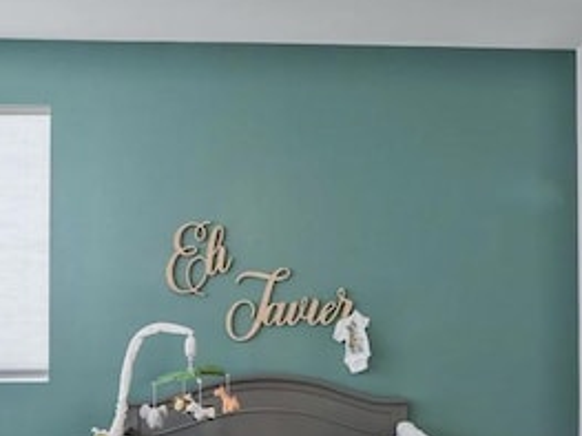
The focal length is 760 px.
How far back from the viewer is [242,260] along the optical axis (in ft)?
11.5

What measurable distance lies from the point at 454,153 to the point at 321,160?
620mm

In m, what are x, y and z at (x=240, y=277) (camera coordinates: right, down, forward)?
(-0.23, 0.28, 3.50)

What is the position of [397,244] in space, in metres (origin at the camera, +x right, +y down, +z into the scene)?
(0.50, 0.13, 3.53)

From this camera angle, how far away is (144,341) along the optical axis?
11.4 feet

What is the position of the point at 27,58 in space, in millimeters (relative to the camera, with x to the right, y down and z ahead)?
(-1166, -692, 3612)

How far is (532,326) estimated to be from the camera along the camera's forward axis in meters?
3.49

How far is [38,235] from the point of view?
139 inches

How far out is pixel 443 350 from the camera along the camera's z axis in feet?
11.4

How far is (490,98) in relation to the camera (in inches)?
142

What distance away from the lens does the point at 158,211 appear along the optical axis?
354cm

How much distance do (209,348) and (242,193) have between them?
0.72 meters

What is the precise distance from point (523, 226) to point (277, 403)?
1407 mm

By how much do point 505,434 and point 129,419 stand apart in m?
1.72

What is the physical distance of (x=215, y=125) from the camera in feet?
11.8

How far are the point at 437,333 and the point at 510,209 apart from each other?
67 centimetres

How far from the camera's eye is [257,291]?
11.5ft

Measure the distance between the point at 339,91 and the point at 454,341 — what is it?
1.27 meters
